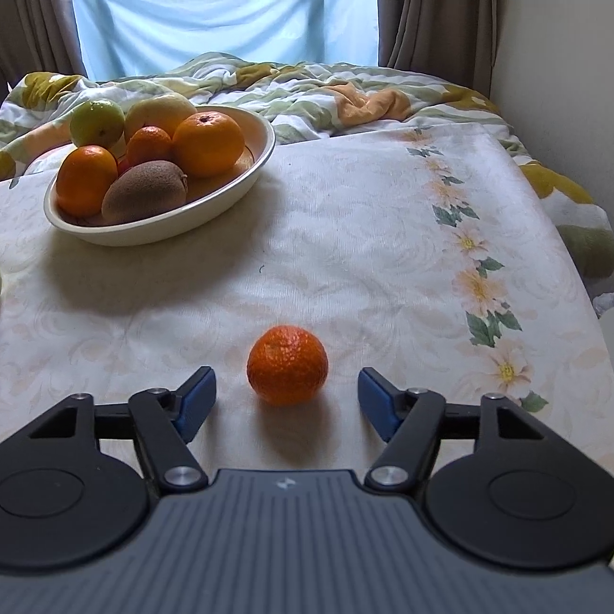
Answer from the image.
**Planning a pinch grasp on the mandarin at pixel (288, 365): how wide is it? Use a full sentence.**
To fit around the mandarin at pixel (288, 365), the fingers should spread 3.4 cm.

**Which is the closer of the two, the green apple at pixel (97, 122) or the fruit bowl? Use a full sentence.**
When the green apple at pixel (97, 122) and the fruit bowl are compared by distance to the camera, the closer is the fruit bowl.

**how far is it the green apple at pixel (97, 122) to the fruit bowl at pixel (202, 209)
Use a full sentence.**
The estimated distance from the fruit bowl at pixel (202, 209) to the green apple at pixel (97, 122) is 15.2 cm.

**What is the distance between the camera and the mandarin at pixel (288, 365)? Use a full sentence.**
The depth of the mandarin at pixel (288, 365) is 14.0 cm.

